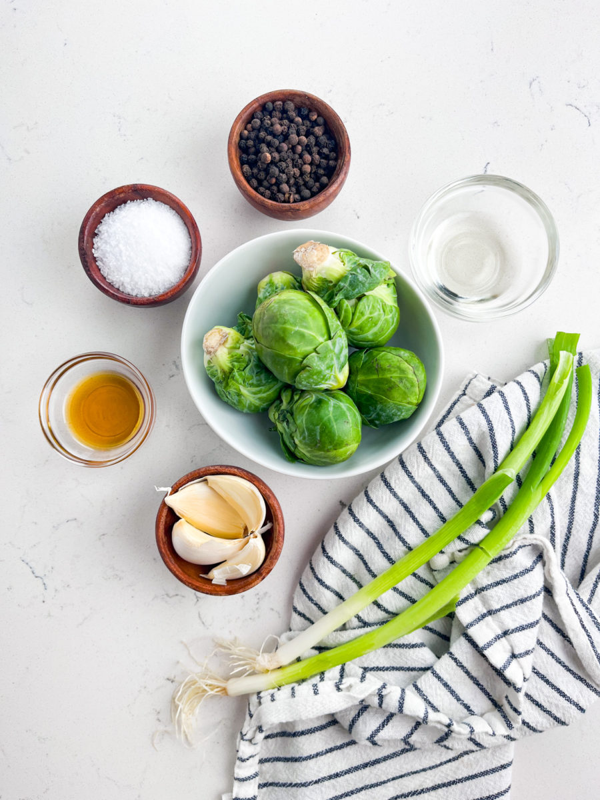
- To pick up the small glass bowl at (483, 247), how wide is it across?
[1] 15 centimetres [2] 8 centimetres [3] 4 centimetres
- 2
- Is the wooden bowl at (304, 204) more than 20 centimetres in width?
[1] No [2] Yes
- 1
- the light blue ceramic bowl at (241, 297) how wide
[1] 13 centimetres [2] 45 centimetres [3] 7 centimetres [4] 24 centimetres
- 1
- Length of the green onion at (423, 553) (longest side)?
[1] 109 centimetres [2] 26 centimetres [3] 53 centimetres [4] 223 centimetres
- 2
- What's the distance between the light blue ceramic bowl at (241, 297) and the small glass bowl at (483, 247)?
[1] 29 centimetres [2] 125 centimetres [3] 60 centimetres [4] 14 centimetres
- 4
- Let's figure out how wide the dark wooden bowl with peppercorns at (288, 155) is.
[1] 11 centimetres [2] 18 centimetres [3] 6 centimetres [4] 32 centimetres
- 3
